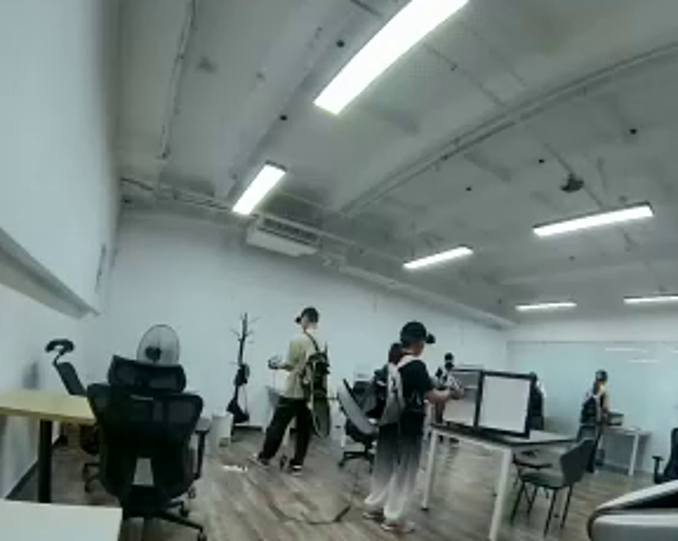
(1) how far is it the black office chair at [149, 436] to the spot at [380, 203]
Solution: I get 4.04 m.
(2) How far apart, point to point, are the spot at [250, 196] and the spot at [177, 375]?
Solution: 2.77 m or so.
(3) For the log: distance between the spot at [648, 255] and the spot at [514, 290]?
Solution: Close to 2.23 m.
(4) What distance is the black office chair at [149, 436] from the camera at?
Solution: Depth: 1.33 m.
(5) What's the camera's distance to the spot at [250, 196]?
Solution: Approximately 3.88 m.
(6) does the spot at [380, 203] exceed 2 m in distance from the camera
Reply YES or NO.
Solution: YES.
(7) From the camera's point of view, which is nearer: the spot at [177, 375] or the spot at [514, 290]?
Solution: Looks like the spot at [177, 375].
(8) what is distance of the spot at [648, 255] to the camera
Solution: About 4.34 m.
